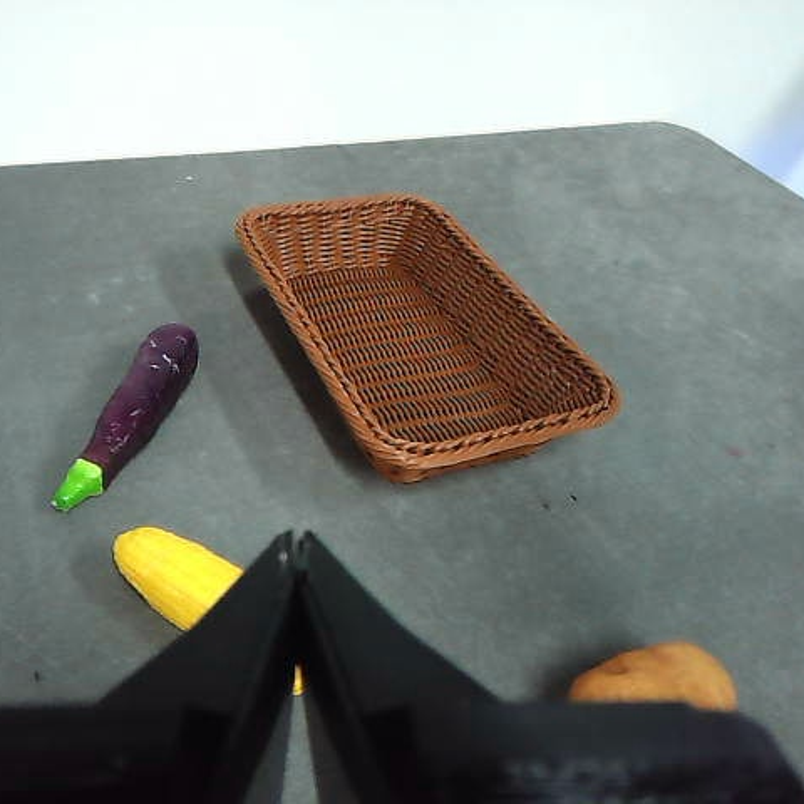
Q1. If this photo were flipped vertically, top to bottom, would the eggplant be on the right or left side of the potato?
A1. Left

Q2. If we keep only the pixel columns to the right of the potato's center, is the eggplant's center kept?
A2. No

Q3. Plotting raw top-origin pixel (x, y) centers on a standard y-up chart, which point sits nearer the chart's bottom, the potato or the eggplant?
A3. The eggplant

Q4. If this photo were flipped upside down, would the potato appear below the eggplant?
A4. No

